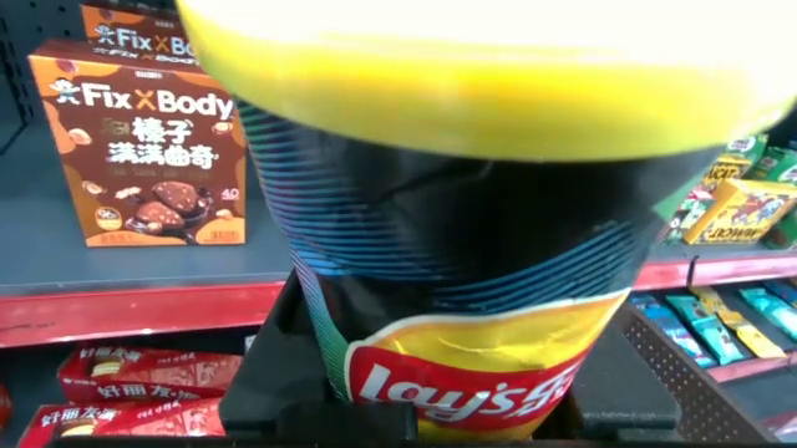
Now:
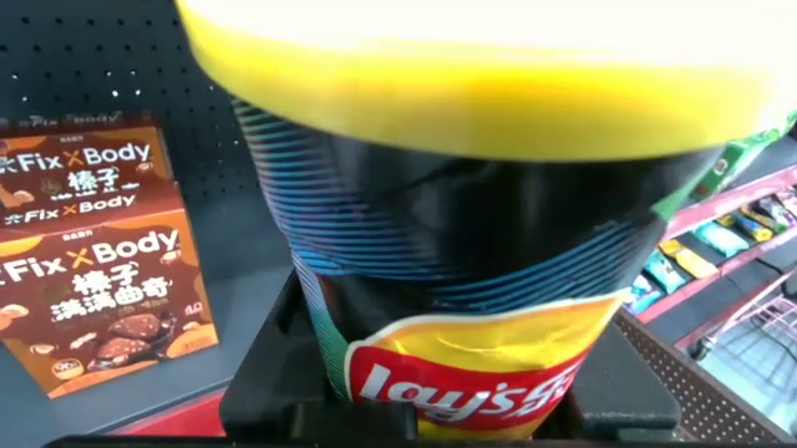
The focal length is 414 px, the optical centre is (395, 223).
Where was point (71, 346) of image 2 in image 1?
[116, 195]
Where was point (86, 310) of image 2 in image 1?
[138, 159]
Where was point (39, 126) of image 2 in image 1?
[142, 9]
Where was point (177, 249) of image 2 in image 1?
[229, 121]
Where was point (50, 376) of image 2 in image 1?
[92, 221]
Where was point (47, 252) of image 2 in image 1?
[120, 83]
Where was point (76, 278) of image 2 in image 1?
[137, 120]
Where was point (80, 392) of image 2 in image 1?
[114, 249]
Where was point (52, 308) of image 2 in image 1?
[110, 145]
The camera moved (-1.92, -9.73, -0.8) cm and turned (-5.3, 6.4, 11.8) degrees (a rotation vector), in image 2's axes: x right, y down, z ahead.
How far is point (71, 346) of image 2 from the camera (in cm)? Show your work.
In image 1: (116, 195)
Lens distortion: small
With the camera's turn undone = (116, 195) rotated by (5.3, -6.4, -11.8) degrees = (38, 221)
Shift in y = 221 - 346 = -125 px
Pixels from centre = 221 - 223 = -2 px
Depth = (focal length * move down - pixels from centre * move ahead) / shift = (414 * (-9.73) - (-2) * (-0.8)) / (-125) = (-4028.22 - 1.6) / (-125) = -4029.82 / (-125) = 32.2 cm
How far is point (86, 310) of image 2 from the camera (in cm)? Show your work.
In image 1: (138, 159)
Lens distortion: small
With the camera's turn undone = (138, 159) rotated by (5.3, -6.4, -11.8) degrees = (52, 177)
Shift in y = 177 - 310 = -133 px
Pixels from centre = 177 - 223 = -46 px
Depth = (focal length * move down - pixels from centre * move ahead) / shift = (414 * (-9.73) - (-46) * (-0.8)) / (-133) = (-4028.22 - 36.8) / (-133) = -4065.02 / (-133) = 30.6 cm
